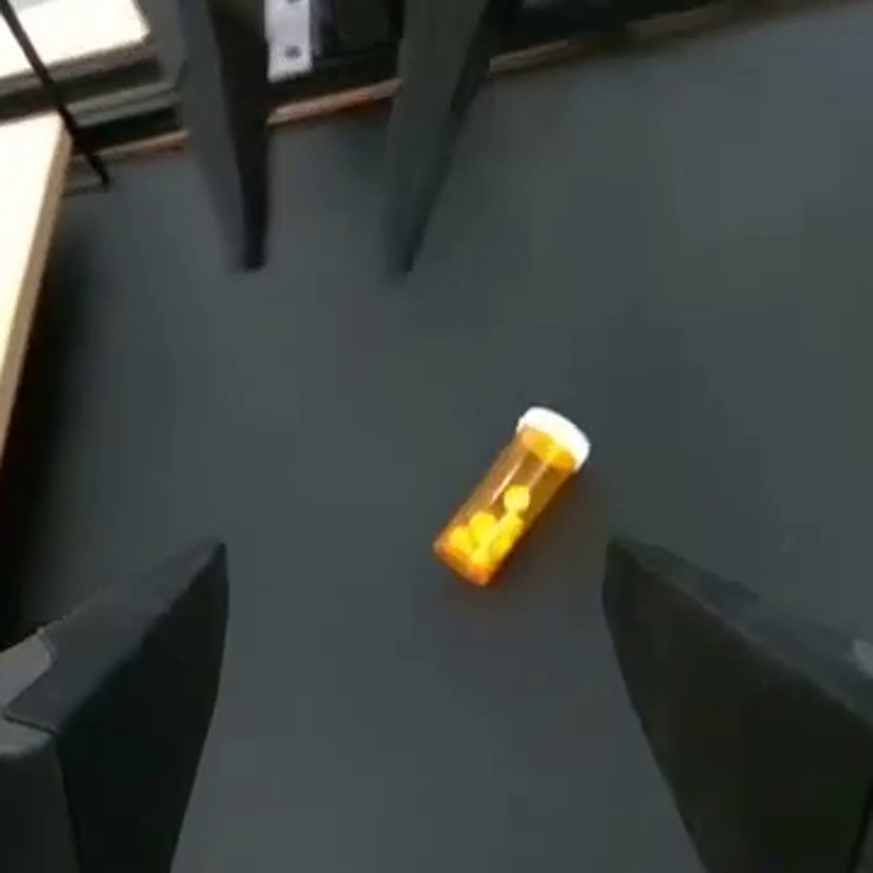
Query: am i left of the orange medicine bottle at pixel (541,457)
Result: yes
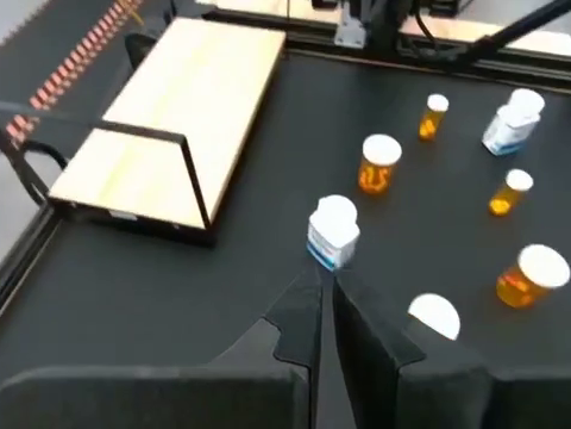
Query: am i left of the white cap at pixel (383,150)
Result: yes
